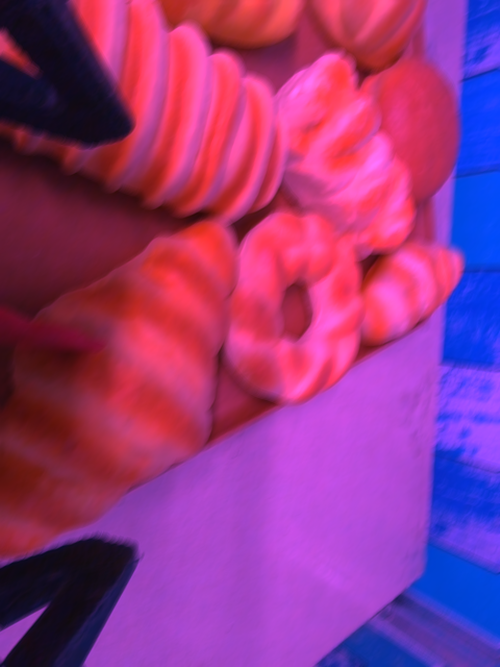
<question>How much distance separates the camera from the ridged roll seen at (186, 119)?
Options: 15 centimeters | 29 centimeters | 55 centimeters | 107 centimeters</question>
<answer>15 centimeters</answer>
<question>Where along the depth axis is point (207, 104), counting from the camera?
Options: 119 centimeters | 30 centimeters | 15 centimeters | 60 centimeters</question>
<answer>15 centimeters</answer>
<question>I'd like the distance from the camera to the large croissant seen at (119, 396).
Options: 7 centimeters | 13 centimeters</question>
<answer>13 centimeters</answer>
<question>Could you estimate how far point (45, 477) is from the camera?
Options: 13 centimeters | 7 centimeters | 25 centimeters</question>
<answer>13 centimeters</answer>
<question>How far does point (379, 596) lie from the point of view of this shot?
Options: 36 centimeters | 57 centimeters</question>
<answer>36 centimeters</answer>
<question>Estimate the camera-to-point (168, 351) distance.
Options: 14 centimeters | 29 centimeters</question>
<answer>14 centimeters</answer>
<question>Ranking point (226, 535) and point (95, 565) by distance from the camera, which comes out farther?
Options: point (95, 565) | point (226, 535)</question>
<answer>point (226, 535)</answer>
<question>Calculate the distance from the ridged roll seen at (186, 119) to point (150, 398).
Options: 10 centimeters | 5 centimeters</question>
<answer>10 centimeters</answer>
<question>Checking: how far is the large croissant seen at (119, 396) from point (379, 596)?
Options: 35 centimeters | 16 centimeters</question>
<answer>35 centimeters</answer>
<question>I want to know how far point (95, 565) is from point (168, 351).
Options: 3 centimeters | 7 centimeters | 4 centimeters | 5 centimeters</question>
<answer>7 centimeters</answer>
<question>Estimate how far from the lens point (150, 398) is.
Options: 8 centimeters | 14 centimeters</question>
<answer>14 centimeters</answer>
